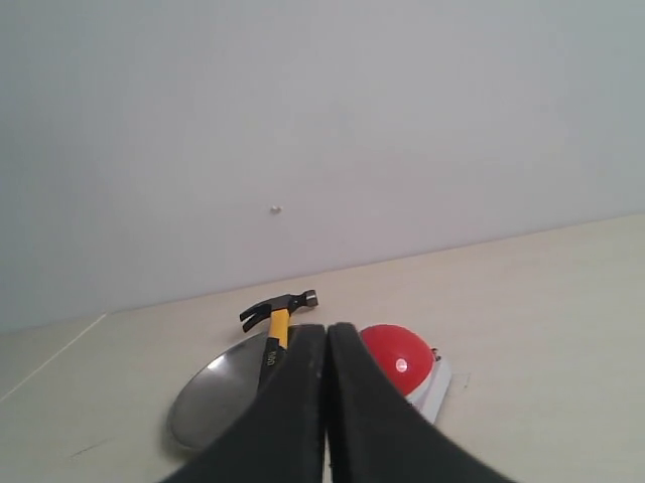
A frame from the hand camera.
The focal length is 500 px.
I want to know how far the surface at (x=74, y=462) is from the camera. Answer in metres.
0.583 m.

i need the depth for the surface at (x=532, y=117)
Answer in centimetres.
57.9 cm.

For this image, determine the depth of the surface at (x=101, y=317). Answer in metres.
1.050 m.

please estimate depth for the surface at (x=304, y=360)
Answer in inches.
3.8 in.

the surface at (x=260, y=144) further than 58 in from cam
Nope.

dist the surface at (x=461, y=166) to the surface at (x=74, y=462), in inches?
23.0 in.

